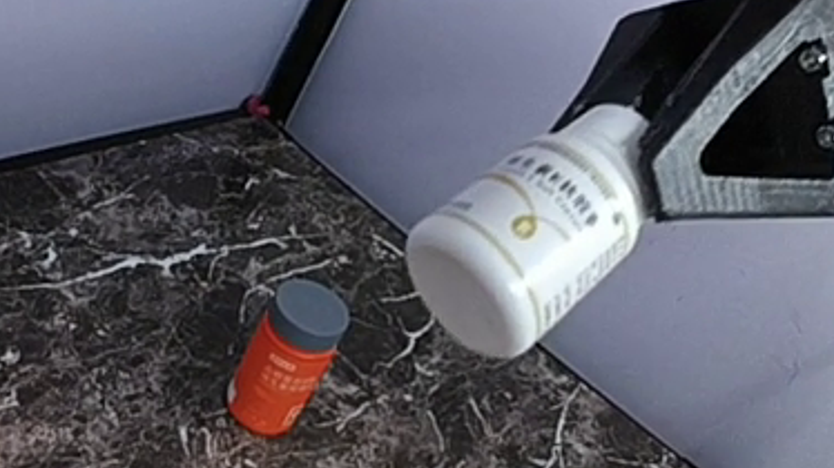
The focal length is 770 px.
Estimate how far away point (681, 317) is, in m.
0.77
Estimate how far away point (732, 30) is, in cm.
17.9
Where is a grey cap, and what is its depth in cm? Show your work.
Pixel: (306, 313)
Edge pixels: (275, 299), (343, 333)
Span in the image = √((343 − 275)² + (333 − 299)²) = 76 px
Physical span ≈ 4.8 cm
Distance from the camera = focal length × physical span ÷ span in the image = 770 × 4.8 ÷ 76 = 48.6 cm
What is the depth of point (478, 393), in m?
0.66
